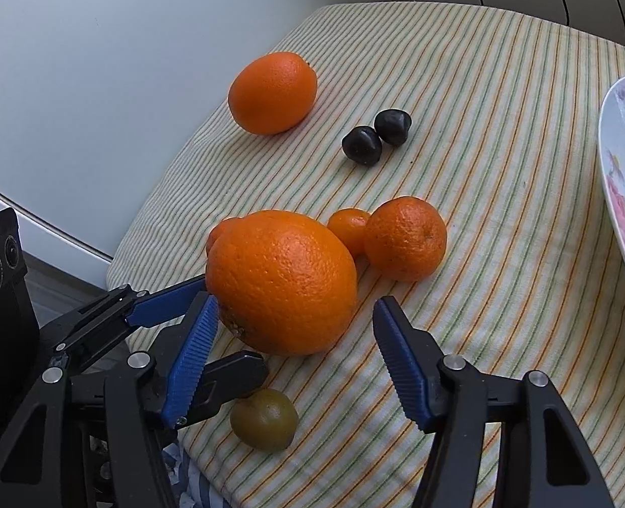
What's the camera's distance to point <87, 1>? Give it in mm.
157
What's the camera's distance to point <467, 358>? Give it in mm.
118
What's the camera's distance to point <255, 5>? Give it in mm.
278
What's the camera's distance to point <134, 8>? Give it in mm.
195
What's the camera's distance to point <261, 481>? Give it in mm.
132
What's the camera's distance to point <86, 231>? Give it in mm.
281
